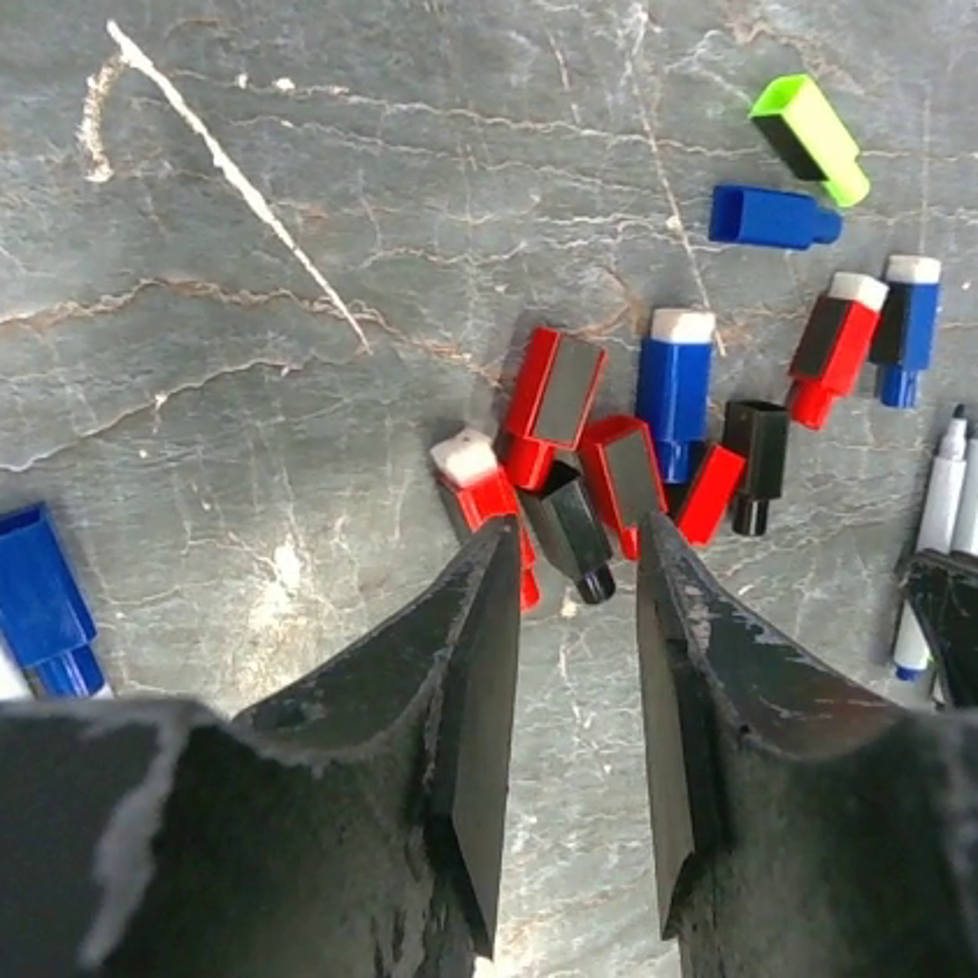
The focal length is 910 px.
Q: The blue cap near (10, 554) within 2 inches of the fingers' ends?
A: no
